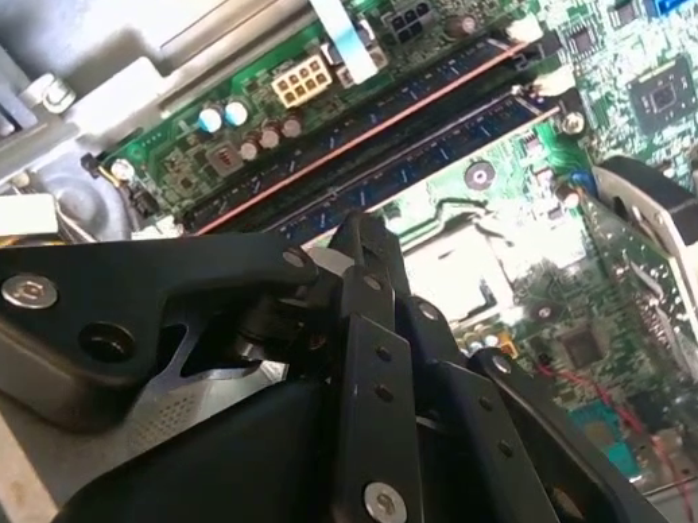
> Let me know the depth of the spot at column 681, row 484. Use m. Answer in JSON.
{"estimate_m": 0.239}
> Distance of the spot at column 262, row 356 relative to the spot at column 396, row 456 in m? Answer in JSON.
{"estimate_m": 0.044}
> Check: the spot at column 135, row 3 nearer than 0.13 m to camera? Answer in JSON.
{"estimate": false}
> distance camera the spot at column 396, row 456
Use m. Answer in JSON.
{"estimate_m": 0.070}
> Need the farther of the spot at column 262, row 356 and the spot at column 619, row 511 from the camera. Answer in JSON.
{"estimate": "spot at column 262, row 356"}
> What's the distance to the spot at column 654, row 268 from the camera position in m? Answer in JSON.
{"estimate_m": 0.166}
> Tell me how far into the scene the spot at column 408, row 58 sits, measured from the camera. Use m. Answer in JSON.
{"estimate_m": 0.188}
